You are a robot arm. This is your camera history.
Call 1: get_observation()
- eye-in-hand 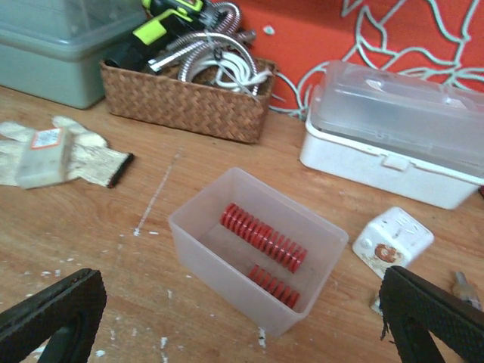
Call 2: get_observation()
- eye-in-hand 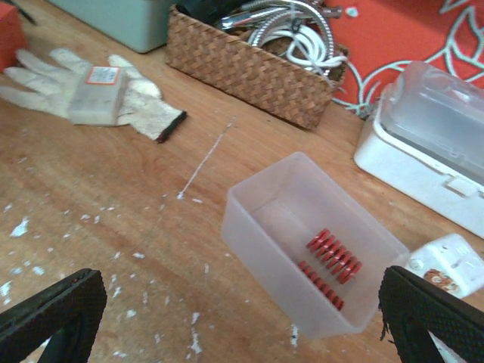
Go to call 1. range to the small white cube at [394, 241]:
312 mm
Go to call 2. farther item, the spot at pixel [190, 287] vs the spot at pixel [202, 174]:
the spot at pixel [202, 174]
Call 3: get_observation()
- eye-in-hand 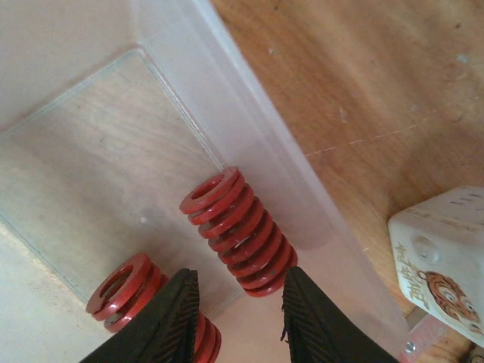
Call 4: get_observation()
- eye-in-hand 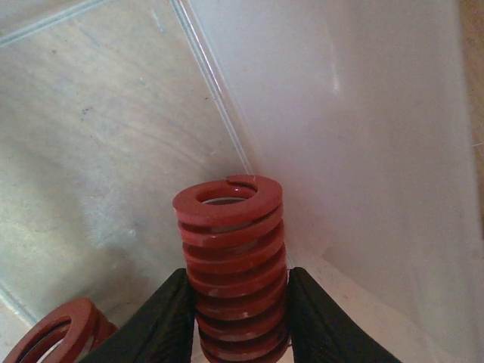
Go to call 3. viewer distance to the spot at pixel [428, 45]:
164 mm
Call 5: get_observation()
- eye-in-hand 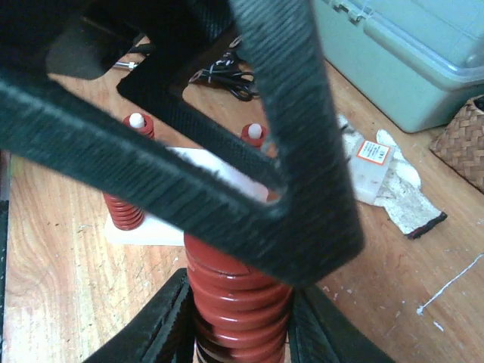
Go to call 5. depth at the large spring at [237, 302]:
67 mm
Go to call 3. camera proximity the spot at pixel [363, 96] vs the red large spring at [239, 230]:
the red large spring at [239, 230]
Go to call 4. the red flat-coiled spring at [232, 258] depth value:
72 mm
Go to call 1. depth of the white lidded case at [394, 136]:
398 mm
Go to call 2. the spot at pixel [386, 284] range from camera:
92 mm
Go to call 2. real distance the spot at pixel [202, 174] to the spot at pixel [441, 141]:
296 mm
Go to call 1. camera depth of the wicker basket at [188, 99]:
440 mm
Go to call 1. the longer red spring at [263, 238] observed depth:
321 mm
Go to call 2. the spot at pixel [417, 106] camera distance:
357 mm
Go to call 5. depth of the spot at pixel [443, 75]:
359 mm
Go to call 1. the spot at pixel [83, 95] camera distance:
465 mm
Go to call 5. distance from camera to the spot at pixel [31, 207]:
294 mm
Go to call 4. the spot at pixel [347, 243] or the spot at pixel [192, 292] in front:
the spot at pixel [192, 292]
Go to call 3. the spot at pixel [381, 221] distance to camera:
171 mm
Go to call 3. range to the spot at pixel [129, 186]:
131 mm
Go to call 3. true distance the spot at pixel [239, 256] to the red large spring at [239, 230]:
10 mm
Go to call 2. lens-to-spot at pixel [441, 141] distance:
359 mm
